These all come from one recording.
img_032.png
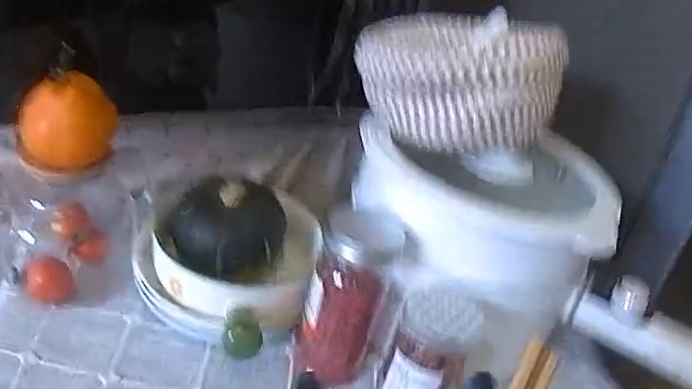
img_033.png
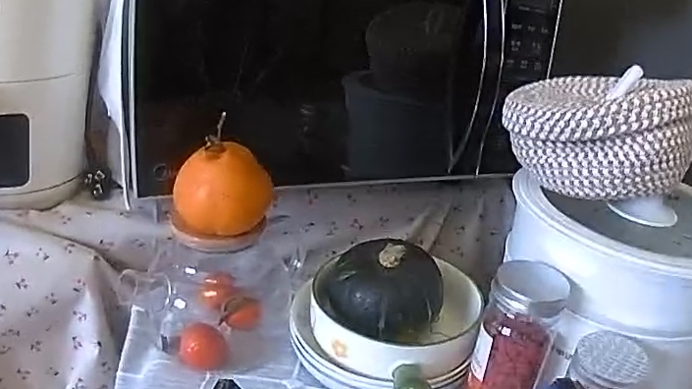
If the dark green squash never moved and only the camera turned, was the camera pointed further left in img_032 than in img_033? no
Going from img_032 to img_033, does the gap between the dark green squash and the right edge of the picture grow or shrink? shrink
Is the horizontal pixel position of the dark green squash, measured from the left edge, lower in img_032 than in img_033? yes
